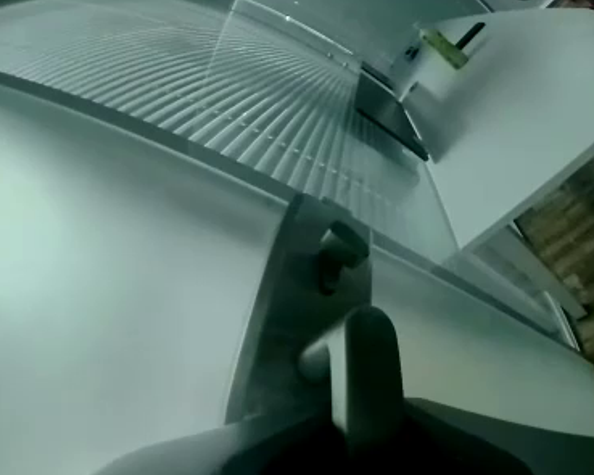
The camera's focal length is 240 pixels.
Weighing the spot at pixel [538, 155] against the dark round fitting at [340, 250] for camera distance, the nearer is the dark round fitting at [340, 250].
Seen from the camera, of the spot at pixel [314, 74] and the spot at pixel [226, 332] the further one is the spot at pixel [314, 74].
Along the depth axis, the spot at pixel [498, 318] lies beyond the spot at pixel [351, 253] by 14 cm.
